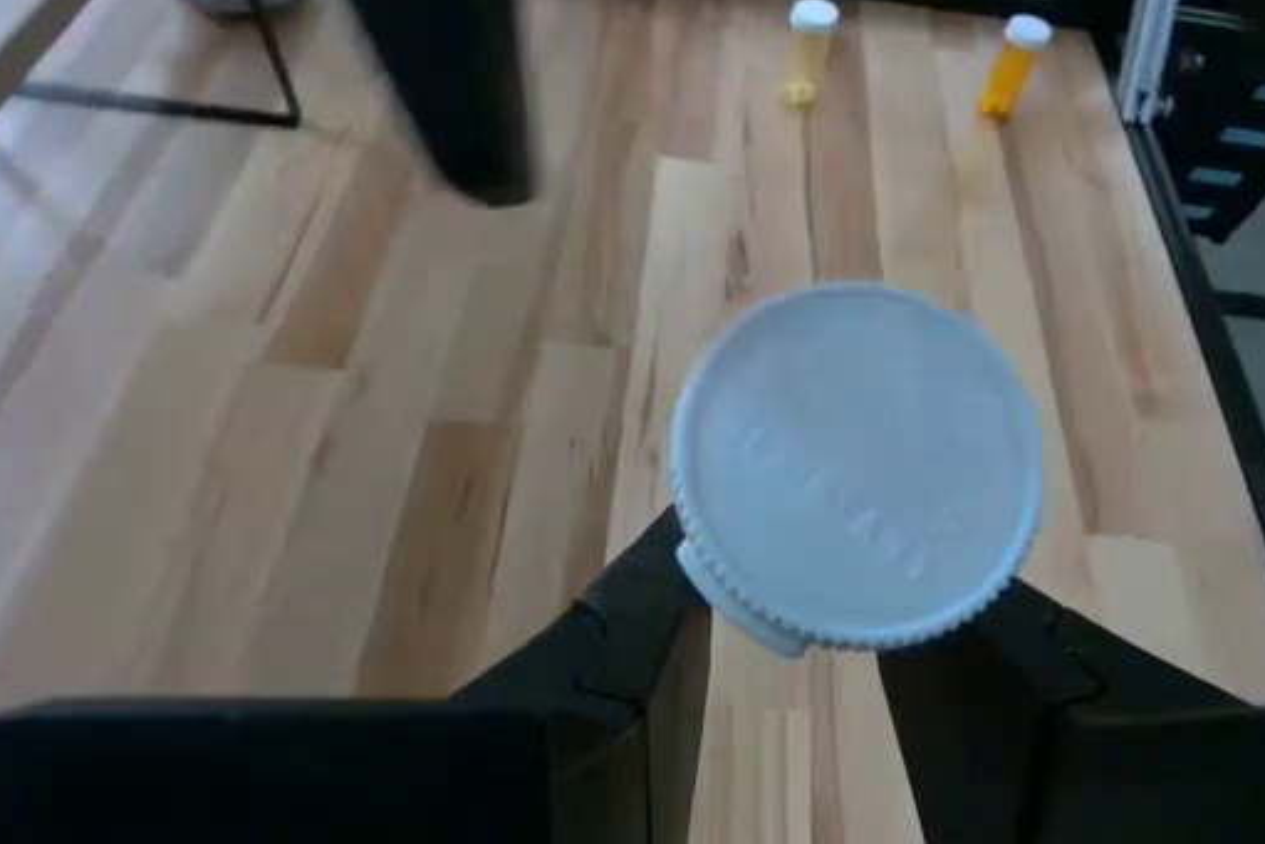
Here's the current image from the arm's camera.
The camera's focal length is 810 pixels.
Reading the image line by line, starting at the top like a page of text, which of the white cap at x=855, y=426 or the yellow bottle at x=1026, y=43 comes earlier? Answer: the yellow bottle
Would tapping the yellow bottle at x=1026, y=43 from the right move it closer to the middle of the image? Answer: yes
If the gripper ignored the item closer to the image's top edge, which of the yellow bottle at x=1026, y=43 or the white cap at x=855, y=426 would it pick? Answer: the white cap
